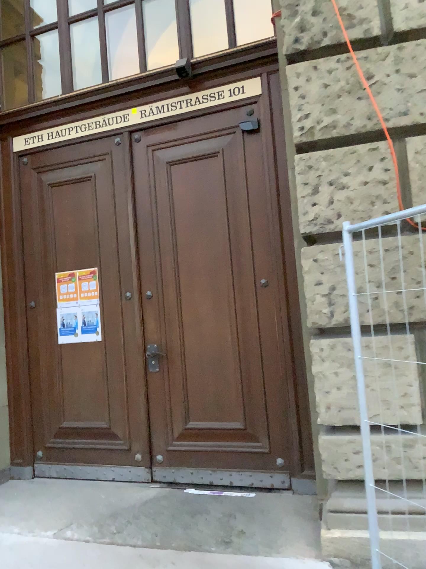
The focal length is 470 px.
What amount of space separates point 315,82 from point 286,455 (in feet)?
7.95

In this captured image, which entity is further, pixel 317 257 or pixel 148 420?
pixel 148 420

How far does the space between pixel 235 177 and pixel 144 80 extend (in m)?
1.10

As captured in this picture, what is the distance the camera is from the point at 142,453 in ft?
12.1

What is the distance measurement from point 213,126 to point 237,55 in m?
0.53

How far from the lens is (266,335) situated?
133 inches

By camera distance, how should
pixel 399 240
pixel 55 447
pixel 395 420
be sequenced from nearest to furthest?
pixel 399 240 → pixel 395 420 → pixel 55 447

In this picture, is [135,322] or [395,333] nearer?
[395,333]

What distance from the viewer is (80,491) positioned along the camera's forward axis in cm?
354

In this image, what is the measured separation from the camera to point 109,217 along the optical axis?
3881mm

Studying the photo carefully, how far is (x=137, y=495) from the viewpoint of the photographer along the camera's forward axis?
3.36m

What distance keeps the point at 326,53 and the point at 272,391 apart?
7.14ft

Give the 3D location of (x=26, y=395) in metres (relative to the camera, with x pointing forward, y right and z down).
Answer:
(4.07, -1.60, 1.01)

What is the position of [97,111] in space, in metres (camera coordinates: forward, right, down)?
(3.92, -0.95, -1.39)

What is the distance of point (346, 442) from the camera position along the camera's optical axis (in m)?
2.44

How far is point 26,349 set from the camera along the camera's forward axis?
409cm

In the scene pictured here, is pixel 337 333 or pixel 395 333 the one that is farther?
pixel 337 333

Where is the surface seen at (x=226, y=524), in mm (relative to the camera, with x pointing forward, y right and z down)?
(2816, 85, 1468)

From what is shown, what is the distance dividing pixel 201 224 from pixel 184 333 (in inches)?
33.2

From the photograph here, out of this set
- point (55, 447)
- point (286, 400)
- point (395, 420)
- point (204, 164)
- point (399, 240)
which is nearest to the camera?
point (399, 240)

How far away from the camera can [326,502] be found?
2.46m

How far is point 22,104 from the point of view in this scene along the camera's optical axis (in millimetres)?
4273

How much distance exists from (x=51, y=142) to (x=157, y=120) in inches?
40.6
